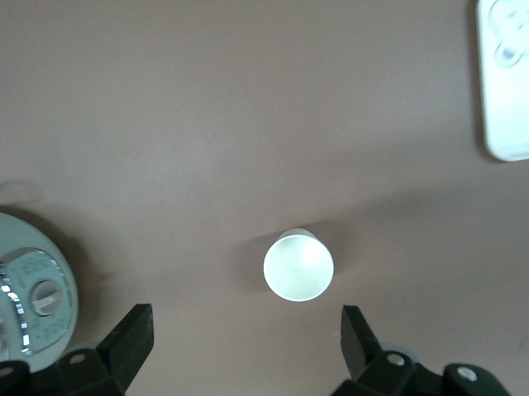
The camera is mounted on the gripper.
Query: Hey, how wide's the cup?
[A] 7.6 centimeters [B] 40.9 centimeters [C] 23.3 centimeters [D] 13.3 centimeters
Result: A
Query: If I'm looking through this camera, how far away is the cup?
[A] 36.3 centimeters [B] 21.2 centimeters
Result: A
